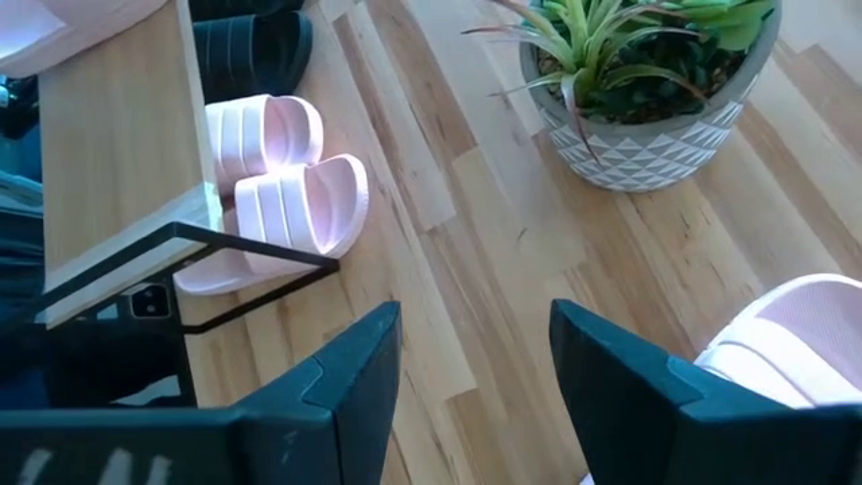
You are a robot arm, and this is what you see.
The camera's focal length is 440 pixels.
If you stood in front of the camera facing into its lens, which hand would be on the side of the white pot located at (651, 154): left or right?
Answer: Left.
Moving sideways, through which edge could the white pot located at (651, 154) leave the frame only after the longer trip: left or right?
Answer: Left.
